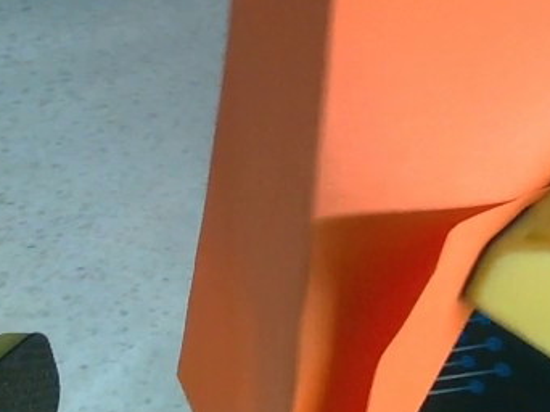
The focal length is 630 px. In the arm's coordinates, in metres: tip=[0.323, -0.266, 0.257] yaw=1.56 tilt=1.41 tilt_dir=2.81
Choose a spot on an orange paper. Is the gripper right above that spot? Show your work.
Orange paper: at (333, 255)
Going straight down, the gripper lands: left of the picture
Offset right in the picture ≈ -0.001 m
Offset up in the picture ≈ 0.018 m
Picture right, in the arm's axes = (cos(yaw), sin(yaw)) = (cos(1.56), sin(1.56)) = (0.011, 1.000)
Picture up, in the arm's axes = (-sin(yaw), cos(yaw)) = (-1.000, 0.011)
Move = offset right × picture right + offset up × picture up = -0.001 × (0.011, 1.000) + 0.018 × (-1.000, 0.011) = (-0.018, -0.001) m
Goal = tip + move = (0.323, -0.266) + (-0.018, -0.001) = (0.305, -0.267) m
Length of the move = √((-0.018)² + (-0.001)²) = 0.018 m
Lined up (within 0.02 m)? 0.018 < 0.02, so yes
